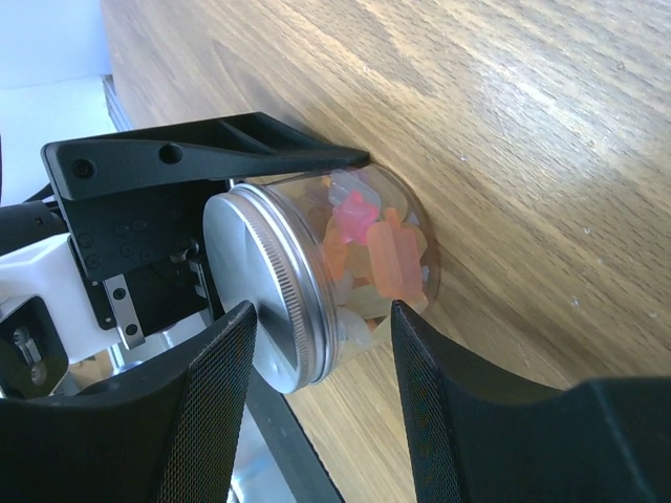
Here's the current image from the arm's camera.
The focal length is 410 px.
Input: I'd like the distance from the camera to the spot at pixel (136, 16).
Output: about 39.8 centimetres
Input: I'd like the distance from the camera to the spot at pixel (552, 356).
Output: about 13.4 centimetres
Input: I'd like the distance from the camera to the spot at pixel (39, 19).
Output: about 53.9 centimetres
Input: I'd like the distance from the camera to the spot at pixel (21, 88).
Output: about 58.7 centimetres
